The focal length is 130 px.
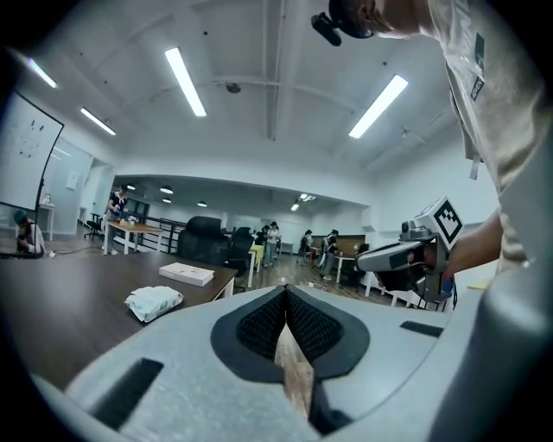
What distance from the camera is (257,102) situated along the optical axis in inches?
81.38

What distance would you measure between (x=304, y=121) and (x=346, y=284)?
4097 millimetres

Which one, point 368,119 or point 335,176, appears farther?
point 335,176

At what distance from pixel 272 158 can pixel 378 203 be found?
114.26 inches

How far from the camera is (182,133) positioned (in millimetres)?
2658

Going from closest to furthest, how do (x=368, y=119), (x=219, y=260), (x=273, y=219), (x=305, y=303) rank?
1. (x=305, y=303)
2. (x=219, y=260)
3. (x=368, y=119)
4. (x=273, y=219)

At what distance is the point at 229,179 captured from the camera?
274.6 cm

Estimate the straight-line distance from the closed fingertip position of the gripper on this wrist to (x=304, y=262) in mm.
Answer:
5278

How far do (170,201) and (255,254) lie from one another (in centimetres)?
475.3

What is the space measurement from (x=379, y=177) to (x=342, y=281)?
3054mm

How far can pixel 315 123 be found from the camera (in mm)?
2345

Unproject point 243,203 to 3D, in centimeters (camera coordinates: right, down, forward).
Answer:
(-143.6, -67.7, 485.8)

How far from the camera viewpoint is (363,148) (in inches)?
103.26

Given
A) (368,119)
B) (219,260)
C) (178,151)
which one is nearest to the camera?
(219,260)

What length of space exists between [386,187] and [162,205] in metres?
7.772

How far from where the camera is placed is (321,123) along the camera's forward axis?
91.07 inches

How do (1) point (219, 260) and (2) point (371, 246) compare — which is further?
(2) point (371, 246)

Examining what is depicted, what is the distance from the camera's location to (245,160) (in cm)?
281.3

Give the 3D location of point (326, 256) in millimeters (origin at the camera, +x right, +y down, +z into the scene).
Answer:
(1349, 1072, 3710)

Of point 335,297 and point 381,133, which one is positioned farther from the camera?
point 381,133

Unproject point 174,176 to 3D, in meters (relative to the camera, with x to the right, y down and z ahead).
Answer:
(-2.664, -1.122, 2.672)

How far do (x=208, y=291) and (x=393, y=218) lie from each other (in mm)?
3459

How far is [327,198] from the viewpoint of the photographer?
119.87 inches

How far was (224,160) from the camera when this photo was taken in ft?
9.065

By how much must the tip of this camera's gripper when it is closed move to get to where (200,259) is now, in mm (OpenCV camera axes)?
(-689, 275, 880)

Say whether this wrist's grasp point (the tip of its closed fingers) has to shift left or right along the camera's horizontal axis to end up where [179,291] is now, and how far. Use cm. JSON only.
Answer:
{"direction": "left", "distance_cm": 46.1}

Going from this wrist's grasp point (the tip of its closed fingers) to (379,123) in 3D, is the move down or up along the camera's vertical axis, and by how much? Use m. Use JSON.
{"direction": "up", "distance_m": 1.929}
